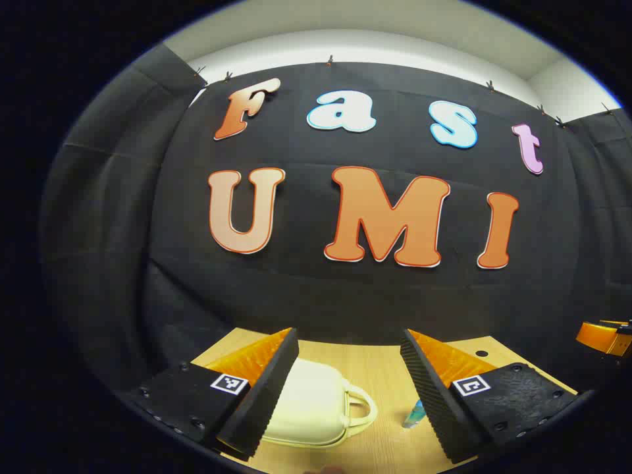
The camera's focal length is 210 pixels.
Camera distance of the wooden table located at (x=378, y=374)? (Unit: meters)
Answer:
~0.579 meters.
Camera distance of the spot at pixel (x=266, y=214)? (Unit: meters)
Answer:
~0.741 meters.
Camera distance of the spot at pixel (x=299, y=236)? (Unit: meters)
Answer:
~0.723 meters.
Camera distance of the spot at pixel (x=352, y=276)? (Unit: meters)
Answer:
~0.700 meters.
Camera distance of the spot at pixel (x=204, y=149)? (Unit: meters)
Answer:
~0.805 meters.
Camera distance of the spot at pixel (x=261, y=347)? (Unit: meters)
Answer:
~0.116 meters.
